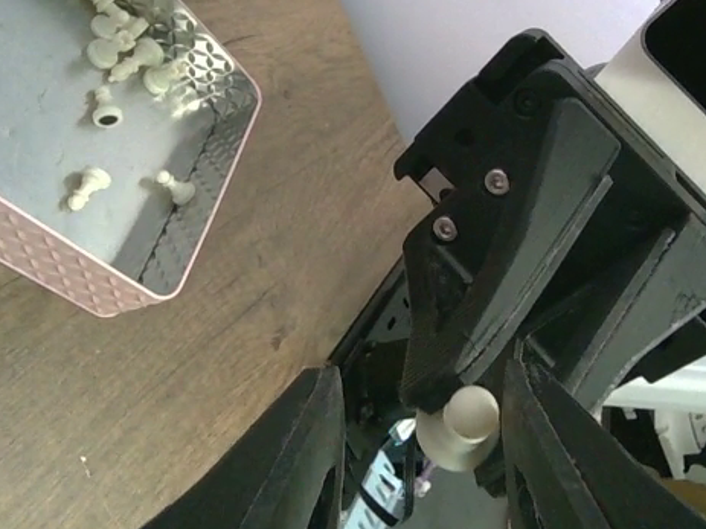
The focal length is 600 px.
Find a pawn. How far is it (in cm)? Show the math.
Pixel: (182, 191)
Edges: (160, 171), (189, 200)
Size in the image = sqrt((189 - 160)**2 + (200 - 171)**2) = 41 px
Physical size ~ 2.5 cm
Distance = focal length * physical size / size in the image = 600 * 2.5 / 41 = 36.6 cm
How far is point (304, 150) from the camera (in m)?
0.52
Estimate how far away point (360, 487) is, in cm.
45.3
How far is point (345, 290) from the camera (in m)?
0.51
